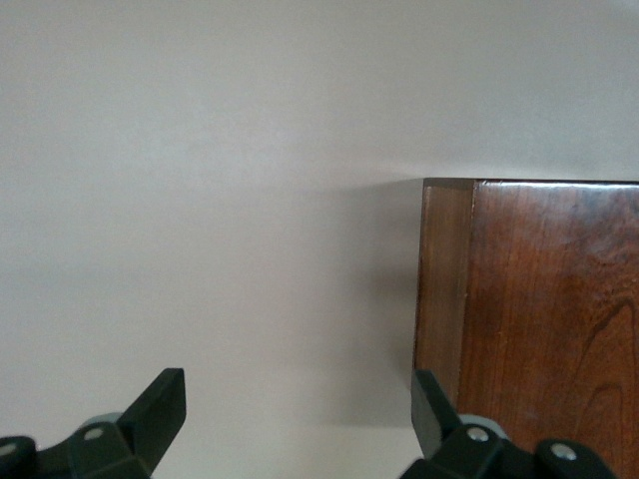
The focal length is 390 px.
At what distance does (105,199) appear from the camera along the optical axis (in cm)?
58.9

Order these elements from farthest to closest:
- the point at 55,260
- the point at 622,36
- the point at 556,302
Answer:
1. the point at 55,260
2. the point at 622,36
3. the point at 556,302

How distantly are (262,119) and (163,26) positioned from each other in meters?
0.19

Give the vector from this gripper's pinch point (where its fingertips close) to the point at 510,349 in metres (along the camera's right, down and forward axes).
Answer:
(0.200, 0.045, 0.224)

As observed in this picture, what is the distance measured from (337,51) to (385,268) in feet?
1.06

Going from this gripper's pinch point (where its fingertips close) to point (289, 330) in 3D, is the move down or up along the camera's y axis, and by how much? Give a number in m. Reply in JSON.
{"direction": "down", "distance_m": 0.076}

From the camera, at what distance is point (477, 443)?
0.331 feet

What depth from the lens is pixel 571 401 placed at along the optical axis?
1.297ft

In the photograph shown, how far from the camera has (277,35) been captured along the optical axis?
544 mm

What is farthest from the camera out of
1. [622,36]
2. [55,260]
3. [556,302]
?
[55,260]

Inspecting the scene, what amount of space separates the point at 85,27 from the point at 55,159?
0.20m

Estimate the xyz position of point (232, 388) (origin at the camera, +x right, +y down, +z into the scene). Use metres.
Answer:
(-0.149, 0.238, 0.634)

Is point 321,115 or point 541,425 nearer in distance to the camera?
point 541,425

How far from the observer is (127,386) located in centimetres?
63.9

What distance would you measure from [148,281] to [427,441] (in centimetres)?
56.9

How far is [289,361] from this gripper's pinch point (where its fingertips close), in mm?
478

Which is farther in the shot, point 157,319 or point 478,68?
point 157,319

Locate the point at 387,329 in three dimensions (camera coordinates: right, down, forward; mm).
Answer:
(103, 135, 609)

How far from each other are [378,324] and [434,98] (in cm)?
34.8

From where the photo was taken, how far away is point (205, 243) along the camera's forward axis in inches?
23.47

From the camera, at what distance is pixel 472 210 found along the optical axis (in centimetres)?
36.7

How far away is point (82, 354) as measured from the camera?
2.073 feet

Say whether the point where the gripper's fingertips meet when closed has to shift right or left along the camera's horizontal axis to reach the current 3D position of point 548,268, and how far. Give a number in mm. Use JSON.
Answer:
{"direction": "right", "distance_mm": 230}

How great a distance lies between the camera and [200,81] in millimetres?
558

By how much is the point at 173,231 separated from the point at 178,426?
0.49 meters

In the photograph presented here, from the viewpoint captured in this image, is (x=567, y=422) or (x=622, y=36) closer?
(x=567, y=422)

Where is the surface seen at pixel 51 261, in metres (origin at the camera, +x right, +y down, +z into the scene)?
(-0.430, 0.029, 0.608)
